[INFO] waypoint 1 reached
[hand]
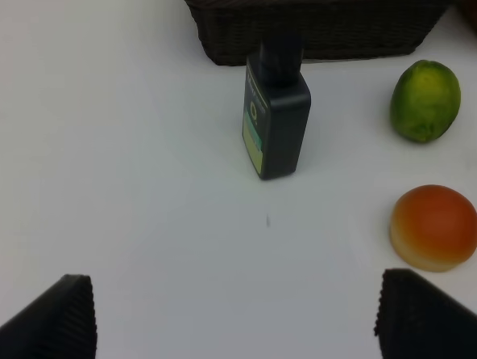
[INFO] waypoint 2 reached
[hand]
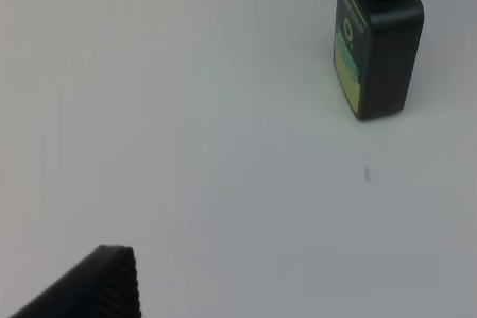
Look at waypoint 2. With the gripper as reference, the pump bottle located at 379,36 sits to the right.
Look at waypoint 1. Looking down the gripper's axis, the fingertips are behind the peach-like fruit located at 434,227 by 205 millimetres.
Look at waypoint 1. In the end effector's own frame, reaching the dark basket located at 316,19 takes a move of 87 millimetres to the right, 22 millimetres up and 386 millimetres forward.
